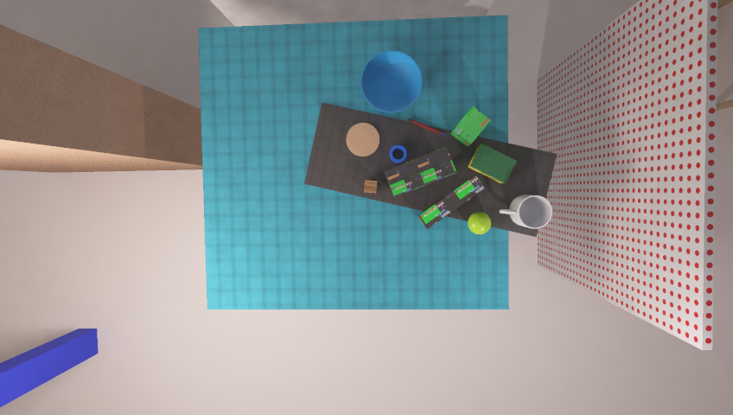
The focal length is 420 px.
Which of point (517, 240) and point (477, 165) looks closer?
point (477, 165)

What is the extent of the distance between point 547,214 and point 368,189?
472 millimetres

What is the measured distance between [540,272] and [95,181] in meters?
2.12

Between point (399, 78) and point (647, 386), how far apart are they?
179.6cm

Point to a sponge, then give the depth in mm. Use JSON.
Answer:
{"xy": [492, 163], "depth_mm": 1121}

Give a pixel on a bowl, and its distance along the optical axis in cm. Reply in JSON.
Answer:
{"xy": [391, 81], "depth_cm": 116.5}

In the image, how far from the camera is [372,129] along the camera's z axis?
1172mm

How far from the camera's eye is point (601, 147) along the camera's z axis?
4.282 ft

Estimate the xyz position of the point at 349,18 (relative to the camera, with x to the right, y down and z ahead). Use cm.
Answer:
(-5.8, -65.4, 146.1)

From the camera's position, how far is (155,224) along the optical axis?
2001 millimetres

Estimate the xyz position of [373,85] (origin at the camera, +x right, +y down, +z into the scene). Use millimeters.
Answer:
(20, -337, 1162)

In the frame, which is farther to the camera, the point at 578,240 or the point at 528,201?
the point at 578,240

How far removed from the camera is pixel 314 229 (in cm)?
120.0

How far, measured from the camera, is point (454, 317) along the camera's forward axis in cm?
193.1

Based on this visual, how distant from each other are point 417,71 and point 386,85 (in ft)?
0.31

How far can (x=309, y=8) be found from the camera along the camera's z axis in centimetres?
137.3

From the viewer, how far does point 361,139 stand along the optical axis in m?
1.18

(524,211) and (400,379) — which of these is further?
(400,379)

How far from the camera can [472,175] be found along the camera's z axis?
1162mm

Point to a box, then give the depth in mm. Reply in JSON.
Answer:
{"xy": [450, 201], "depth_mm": 1133}

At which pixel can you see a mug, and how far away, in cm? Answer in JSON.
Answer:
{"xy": [530, 211], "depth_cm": 115.4}
